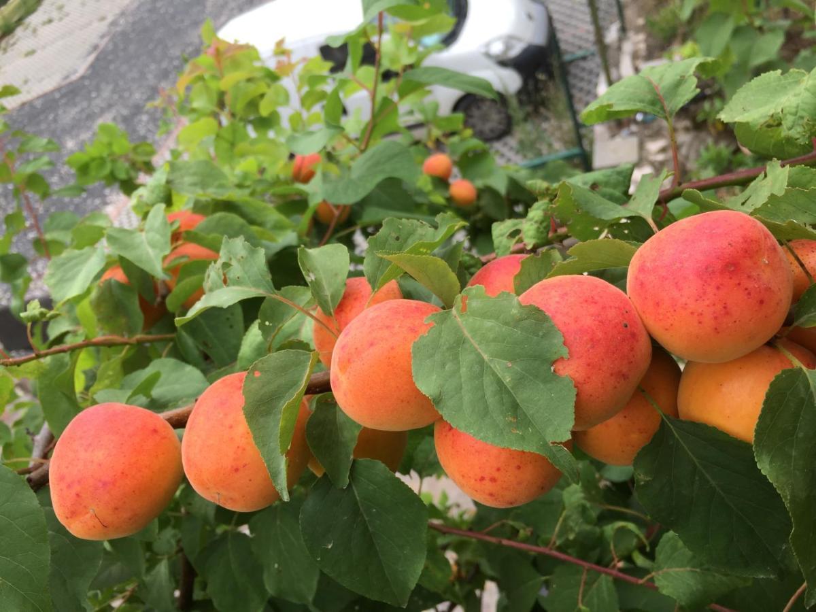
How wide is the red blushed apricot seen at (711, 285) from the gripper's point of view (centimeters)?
about 5.0 centimeters
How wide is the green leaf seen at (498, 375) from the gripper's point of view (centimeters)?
about 4.4 centimeters
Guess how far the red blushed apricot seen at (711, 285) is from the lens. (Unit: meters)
about 0.290 meters
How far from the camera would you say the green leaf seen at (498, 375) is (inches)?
about 11.7 inches
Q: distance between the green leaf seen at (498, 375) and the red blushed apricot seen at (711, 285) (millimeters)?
about 70 millimeters
